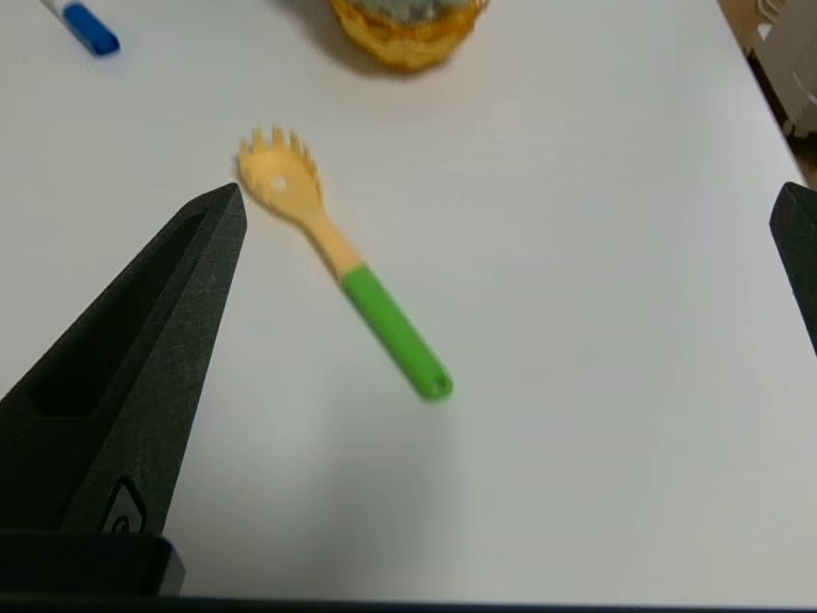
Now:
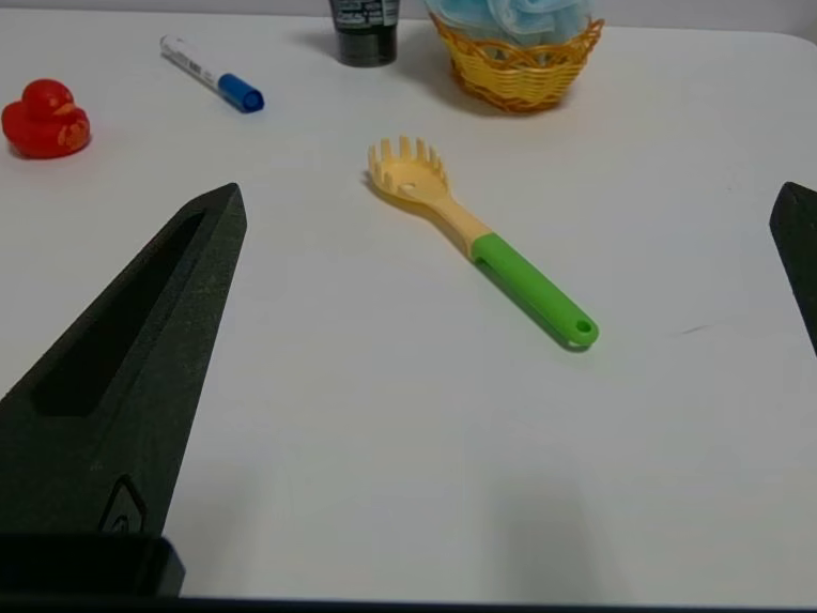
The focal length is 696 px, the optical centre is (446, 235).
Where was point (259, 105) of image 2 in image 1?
[114, 49]
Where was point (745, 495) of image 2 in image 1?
[557, 548]
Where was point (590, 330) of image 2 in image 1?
[446, 385]
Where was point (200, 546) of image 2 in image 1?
out of view
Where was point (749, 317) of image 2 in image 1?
[588, 352]
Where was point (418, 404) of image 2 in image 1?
[287, 465]
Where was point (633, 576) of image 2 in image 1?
out of view
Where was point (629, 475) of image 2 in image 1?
[466, 532]
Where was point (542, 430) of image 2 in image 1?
[397, 488]
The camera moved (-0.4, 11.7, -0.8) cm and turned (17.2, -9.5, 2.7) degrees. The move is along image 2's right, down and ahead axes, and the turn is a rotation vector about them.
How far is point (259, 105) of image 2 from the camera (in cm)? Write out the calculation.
In image 1: (114, 49)
Lens distortion: small
Corrected for the turn = (114, 49) rotated by (-17.2, 9.5, -2.7) degrees = (251, 279)
Disparity in y = 279 - 105 = 174 px
Pixels from centre = 279 - 235 = 44 px
Depth = (focal length · move down - pixels from centre · move ahead) / disparity = (696 · 11.7 - 44 · (-0.8)) / 174 = (8143.2 - (-35.2)) / 174 = 8178.4 / 174 = 47.0 cm
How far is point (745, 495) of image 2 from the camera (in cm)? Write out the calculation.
In image 1: (557, 548)
Lens distortion: small
Corrected for the turn = (557, 548) rotated by (-17.2, 9.5, -2.7) degrees = (745, 865)
Disparity in y = 865 - 495 = 370 px
Pixels from centre = 865 - 235 = 630 px
Depth = (focal length · move down - pixels from centre · move ahead) / disparity = (696 · 11.7 - 630 · (-0.8)) / 370 = (8143.2 - (-504)) / 370 = 8647.2 / 370 = 23.4 cm
